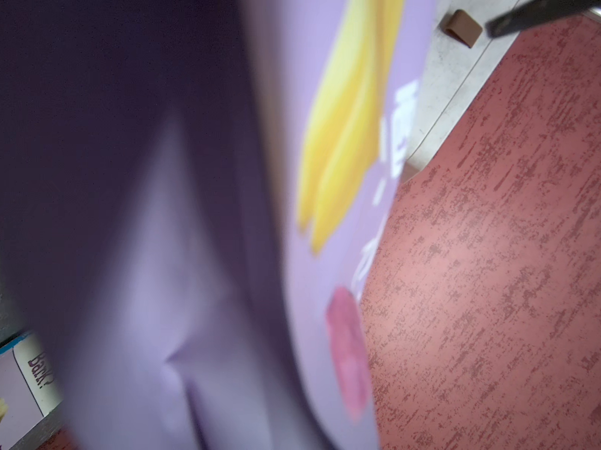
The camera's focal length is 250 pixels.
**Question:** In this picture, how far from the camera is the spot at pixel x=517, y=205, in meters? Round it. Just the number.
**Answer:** 0.60

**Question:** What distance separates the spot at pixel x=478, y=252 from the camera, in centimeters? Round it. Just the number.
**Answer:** 61

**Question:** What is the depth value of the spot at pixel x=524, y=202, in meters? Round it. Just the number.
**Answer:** 0.60

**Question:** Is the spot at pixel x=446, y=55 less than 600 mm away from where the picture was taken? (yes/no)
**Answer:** yes

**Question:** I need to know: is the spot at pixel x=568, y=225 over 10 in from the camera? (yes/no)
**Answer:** yes

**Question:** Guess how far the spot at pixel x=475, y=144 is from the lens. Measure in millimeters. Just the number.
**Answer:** 592

